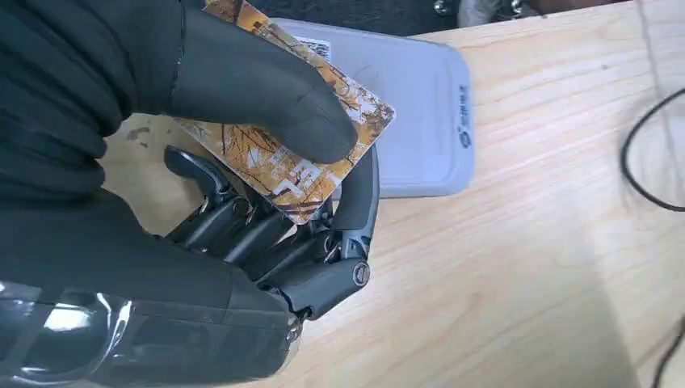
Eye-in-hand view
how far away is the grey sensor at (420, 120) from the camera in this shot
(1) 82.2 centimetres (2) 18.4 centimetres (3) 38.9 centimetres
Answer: 2
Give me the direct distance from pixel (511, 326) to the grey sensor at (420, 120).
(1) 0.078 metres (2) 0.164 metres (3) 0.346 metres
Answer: 2
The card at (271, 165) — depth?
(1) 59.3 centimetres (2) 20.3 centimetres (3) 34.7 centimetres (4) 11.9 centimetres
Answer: 4
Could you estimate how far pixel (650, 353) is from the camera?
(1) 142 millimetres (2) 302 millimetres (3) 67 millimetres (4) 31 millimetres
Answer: 2
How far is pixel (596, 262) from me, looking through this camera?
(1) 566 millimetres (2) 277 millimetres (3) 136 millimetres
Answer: 2
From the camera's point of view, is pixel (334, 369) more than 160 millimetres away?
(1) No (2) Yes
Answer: 2
